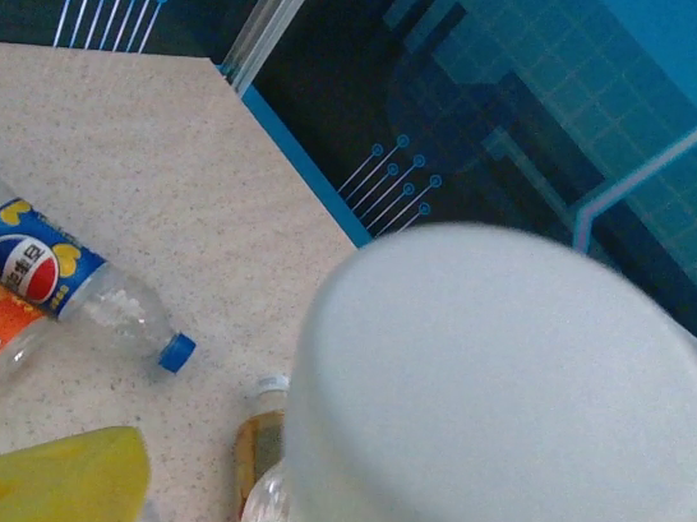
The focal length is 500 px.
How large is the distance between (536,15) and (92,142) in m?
0.511

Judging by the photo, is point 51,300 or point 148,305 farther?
point 148,305

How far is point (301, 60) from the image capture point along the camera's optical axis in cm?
74.9

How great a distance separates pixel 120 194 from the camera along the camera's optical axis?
20.00 inches

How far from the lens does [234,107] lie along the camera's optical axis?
28.55 inches

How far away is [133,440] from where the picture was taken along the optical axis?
0.291ft

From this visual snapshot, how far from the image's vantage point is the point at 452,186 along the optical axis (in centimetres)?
68.0

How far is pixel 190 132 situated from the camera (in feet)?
2.074

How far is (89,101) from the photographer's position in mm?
558

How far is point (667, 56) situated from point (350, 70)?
0.391 m

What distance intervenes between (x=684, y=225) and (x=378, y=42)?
0.444 metres

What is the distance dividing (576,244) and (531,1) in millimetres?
290

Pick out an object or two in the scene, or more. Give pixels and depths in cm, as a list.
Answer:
- blue-labelled bottle (42,267): 35.8 cm
- small amber bottle (259,439): 38.6 cm

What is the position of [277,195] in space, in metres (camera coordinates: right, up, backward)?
(-0.094, 0.086, -0.667)

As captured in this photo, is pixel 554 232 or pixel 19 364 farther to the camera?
pixel 554 232

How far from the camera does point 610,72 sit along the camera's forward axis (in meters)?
0.544

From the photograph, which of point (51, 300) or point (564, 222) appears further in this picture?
point (564, 222)

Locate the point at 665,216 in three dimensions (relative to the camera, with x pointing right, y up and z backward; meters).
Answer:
(0.362, 0.051, -0.554)
